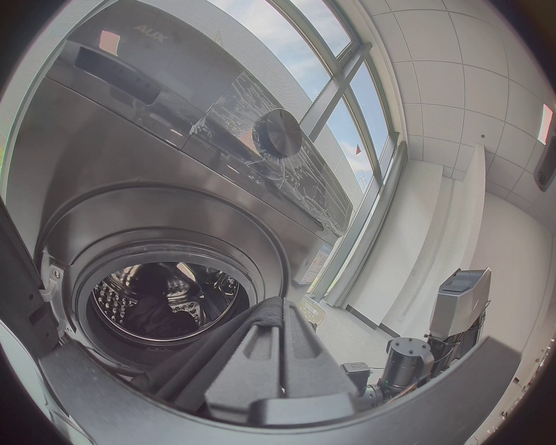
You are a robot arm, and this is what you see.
A straight line from the drum at (156, 313) to the point at (151, 156) would be 44.3 cm long.
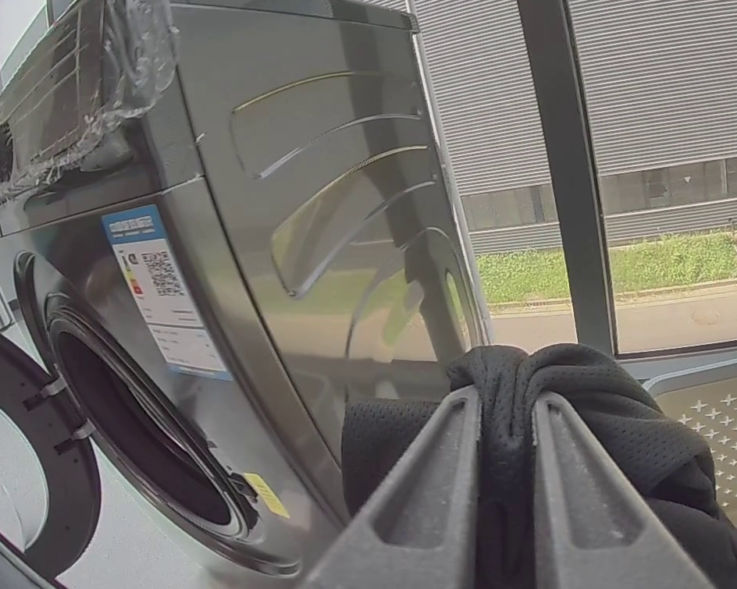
A straight line from the point at (406, 414) to the point at (268, 193) would be 19.5 cm long.
